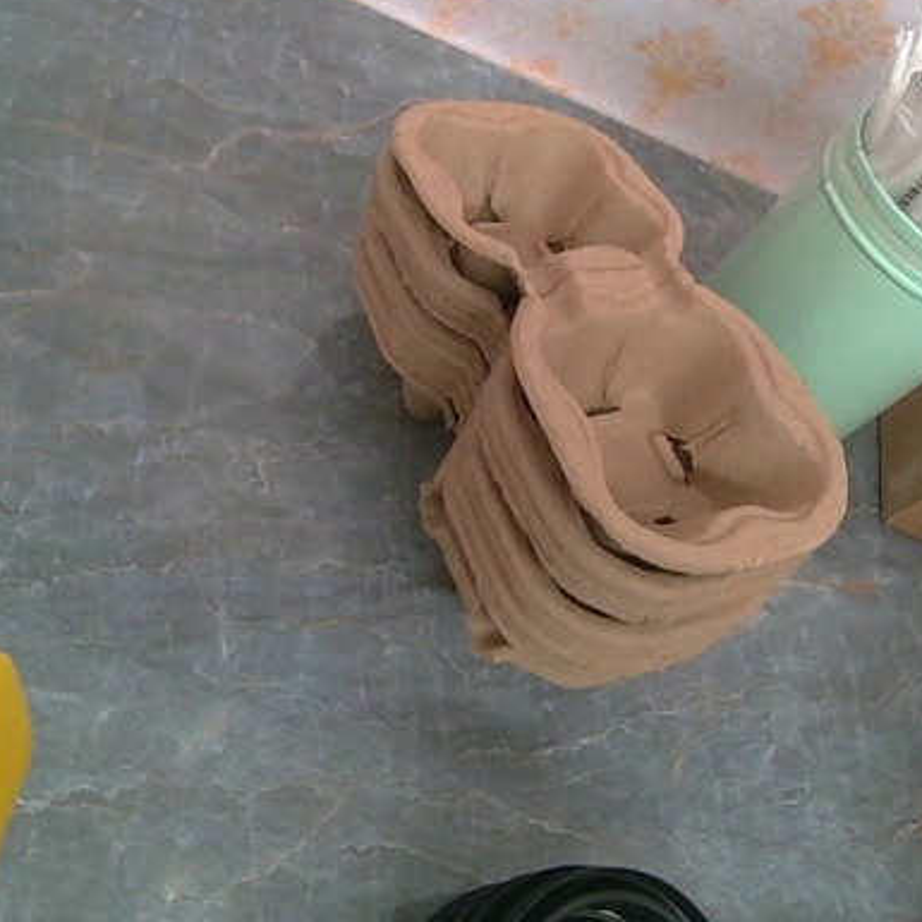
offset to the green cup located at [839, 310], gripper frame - Right 14 cm, then down 8 cm, then forward 28 cm.
